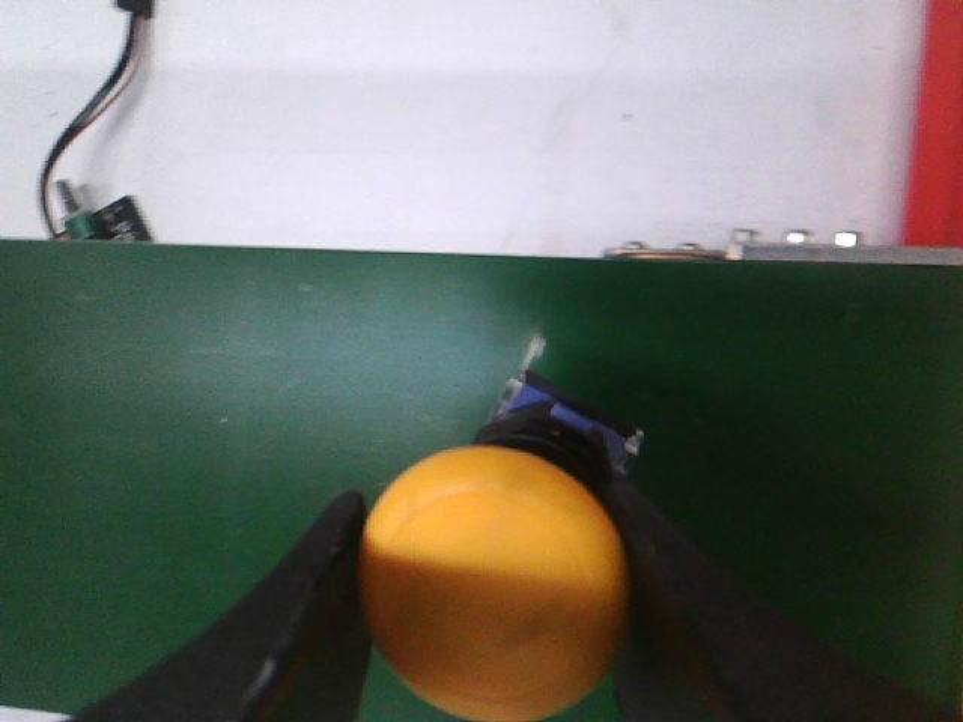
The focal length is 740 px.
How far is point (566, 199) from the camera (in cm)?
28.1
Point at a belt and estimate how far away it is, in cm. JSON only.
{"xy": [197, 420], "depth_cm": 22.8}
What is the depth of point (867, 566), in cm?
20.8
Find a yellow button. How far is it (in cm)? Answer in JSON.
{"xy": [497, 585], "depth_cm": 9.2}
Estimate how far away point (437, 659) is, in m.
0.094
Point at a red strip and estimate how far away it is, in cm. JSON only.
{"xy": [936, 121], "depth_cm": 23.8}
